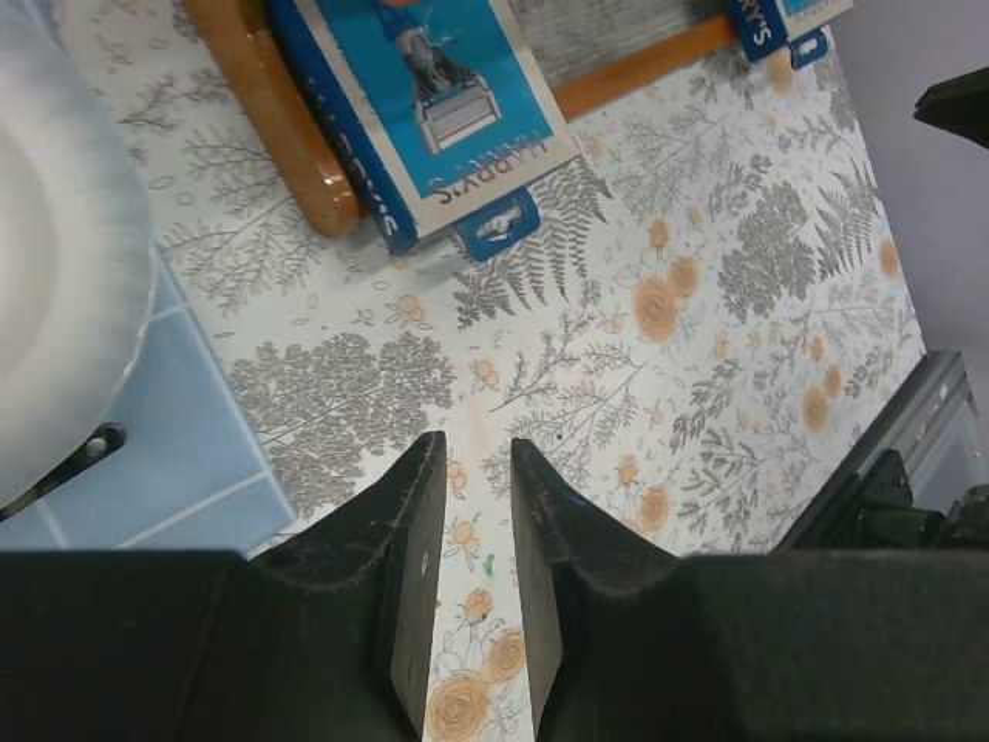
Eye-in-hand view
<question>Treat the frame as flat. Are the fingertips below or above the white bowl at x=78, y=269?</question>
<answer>below</answer>
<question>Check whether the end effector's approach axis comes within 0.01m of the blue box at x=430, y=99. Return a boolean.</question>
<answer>false</answer>
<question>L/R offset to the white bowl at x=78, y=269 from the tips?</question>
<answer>0.149m to the left</answer>
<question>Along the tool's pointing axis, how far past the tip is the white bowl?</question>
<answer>around 0.090m</answer>
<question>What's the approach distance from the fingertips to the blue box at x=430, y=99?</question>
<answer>around 0.196m</answer>
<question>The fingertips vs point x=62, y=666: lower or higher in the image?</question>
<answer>higher</answer>
